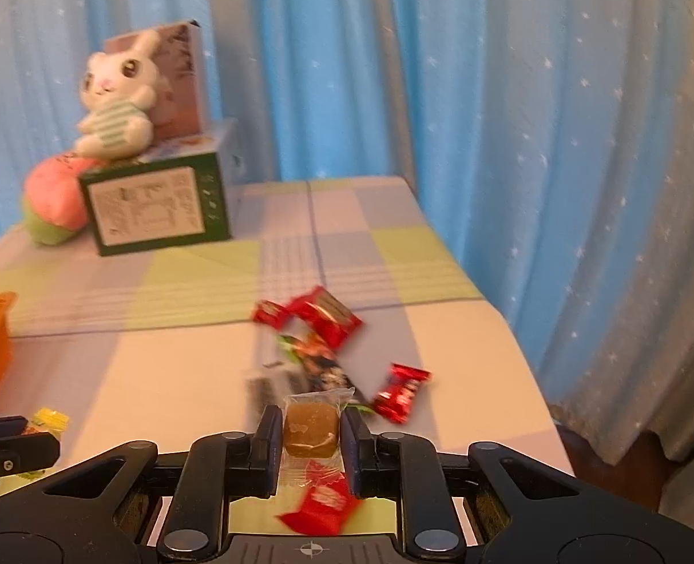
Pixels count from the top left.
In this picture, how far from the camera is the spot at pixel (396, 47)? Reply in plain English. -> It's 0.63 m away.
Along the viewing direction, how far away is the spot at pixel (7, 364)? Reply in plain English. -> Close to 0.36 m.
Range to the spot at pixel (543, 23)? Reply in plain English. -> The spot at pixel (543, 23) sits about 0.59 m away.
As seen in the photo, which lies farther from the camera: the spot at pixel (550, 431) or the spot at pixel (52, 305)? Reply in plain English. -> It's the spot at pixel (52, 305).
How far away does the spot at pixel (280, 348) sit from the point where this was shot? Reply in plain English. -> Somewhere near 0.39 m.
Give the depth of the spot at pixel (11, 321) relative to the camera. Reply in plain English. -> Looks like 0.43 m.
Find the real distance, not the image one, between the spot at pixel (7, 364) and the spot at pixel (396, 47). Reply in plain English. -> Roughly 0.72 m in a straight line.
